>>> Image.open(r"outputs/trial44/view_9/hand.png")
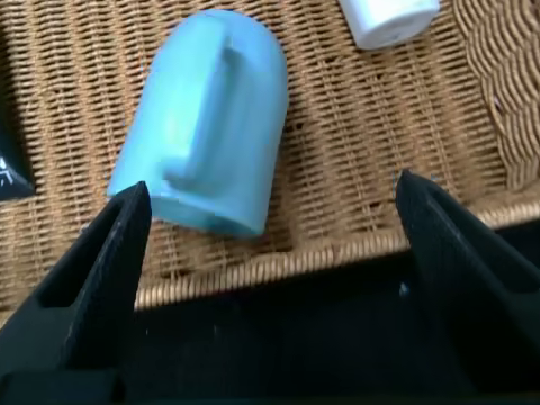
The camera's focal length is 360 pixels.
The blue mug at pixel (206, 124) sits 14 centimetres from the camera.
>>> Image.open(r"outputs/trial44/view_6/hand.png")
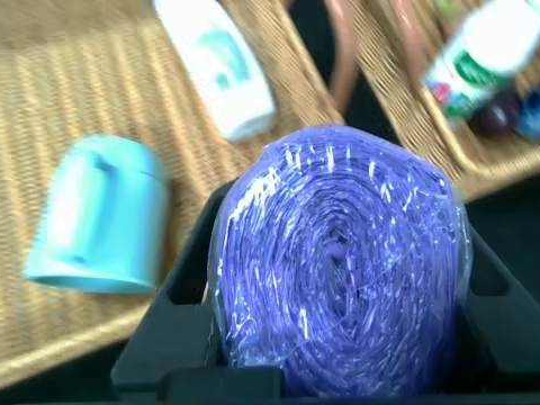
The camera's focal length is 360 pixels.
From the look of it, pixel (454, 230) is 7 centimetres from the camera.
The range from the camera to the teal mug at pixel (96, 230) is 22 centimetres.
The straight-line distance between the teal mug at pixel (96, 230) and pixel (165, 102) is 16 centimetres.
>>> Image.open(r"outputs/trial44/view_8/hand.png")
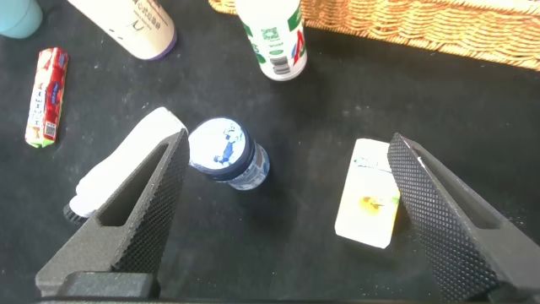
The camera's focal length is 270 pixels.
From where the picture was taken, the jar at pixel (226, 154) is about 20 centimetres away.
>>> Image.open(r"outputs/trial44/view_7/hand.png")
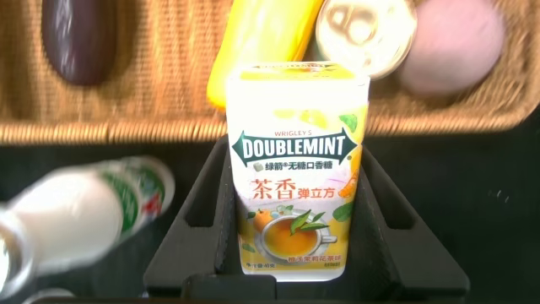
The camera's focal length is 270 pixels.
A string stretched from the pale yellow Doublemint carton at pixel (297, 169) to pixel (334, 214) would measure 2 centimetres.
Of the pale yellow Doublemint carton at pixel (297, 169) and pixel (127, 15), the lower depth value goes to the pale yellow Doublemint carton at pixel (297, 169).
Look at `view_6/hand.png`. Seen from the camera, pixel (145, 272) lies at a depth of 25 centimetres.
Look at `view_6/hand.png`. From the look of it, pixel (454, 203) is 8 centimetres from the camera.
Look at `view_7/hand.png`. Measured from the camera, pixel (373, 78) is 19 centimetres away.
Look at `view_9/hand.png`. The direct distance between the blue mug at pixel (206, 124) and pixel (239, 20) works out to 6 centimetres.
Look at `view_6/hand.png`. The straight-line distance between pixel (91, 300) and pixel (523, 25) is 37 centimetres.
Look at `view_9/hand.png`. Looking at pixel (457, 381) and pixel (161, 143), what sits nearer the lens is pixel (161, 143).
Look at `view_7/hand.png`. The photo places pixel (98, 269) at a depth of 25 centimetres.
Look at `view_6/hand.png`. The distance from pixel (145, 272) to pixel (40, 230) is 7 centimetres.
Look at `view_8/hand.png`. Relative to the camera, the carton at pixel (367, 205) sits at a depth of 21 centimetres.
